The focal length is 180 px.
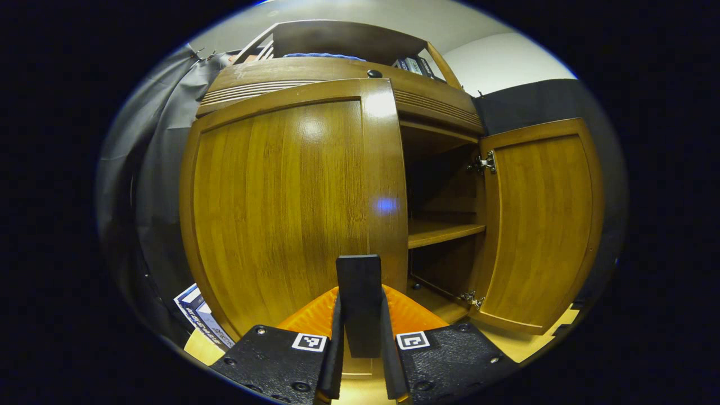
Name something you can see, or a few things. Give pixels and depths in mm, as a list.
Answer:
- dark handle (358,304): 101 mm

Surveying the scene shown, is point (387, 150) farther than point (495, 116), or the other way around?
point (495, 116)

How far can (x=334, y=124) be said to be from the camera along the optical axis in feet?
0.45

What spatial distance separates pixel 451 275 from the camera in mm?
387

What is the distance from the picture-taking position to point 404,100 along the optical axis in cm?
18.7

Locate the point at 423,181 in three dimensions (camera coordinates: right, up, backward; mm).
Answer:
(178, 72, -473)

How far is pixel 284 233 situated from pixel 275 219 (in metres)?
0.01

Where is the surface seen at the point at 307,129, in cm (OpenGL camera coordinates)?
(-4.4, 7.2, -13.5)

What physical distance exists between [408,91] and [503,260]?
0.37m

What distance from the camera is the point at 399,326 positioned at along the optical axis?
0.244 ft

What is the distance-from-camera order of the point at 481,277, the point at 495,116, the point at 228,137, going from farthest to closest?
1. the point at 481,277
2. the point at 495,116
3. the point at 228,137

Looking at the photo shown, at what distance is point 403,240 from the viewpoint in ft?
0.48

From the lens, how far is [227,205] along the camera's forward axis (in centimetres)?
12.5

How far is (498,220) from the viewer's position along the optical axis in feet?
0.88

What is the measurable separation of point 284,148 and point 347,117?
6.2 centimetres

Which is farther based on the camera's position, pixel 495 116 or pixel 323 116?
pixel 495 116

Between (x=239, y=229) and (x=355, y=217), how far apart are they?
0.10 metres

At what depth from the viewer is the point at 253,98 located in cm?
11.9
